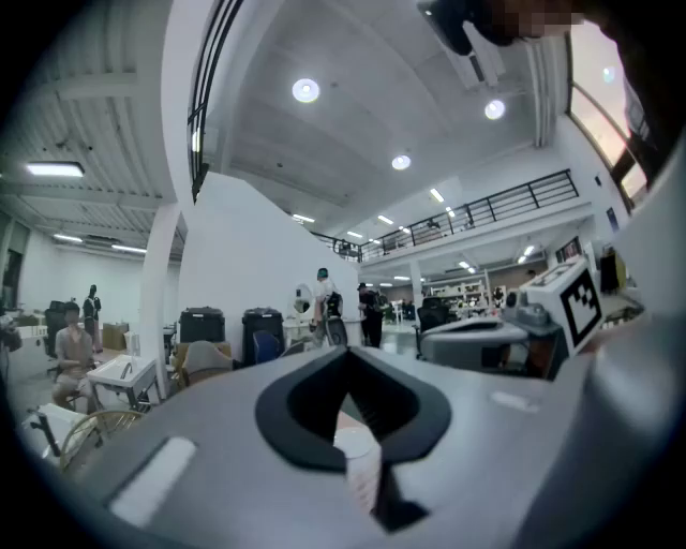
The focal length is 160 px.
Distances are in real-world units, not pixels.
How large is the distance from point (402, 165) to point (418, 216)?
4546 millimetres

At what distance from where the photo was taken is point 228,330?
2304 millimetres

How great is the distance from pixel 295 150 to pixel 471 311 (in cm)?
773.4

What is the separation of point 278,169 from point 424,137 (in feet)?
17.63

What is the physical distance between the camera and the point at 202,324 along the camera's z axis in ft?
5.05

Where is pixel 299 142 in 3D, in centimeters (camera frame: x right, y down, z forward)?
(-146.3, -414.5, 439.7)

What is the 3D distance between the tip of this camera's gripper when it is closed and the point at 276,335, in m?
2.41

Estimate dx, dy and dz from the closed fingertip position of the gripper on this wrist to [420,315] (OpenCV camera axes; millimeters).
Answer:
(1284, 754, 2401)

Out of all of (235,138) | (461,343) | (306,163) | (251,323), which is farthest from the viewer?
(306,163)

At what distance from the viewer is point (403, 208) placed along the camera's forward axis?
298.23 inches

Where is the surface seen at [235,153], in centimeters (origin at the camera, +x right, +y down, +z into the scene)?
(-381.3, -400.8, 429.2)

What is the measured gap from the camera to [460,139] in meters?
3.65

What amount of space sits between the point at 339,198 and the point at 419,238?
4201 mm

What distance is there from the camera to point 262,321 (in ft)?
6.68

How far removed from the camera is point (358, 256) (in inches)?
295.82

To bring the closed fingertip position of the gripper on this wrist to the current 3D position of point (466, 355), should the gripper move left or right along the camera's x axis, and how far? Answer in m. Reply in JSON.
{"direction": "right", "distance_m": 0.093}

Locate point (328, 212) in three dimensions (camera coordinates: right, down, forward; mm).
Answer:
(-836, -2961, 8327)

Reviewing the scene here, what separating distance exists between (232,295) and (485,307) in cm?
589.1

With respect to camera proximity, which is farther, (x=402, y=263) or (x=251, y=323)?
(x=402, y=263)

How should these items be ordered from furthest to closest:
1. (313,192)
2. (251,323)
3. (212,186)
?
1. (313,192)
2. (212,186)
3. (251,323)

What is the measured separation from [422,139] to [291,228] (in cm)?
504.2

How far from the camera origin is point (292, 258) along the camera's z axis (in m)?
3.37

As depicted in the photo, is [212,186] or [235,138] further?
[235,138]

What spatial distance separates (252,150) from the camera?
14.316 feet

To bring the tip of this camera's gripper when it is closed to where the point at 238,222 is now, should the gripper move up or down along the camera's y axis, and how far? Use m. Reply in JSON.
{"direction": "up", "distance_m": 0.927}

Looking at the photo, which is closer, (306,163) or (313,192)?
(306,163)

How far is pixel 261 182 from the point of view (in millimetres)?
5811
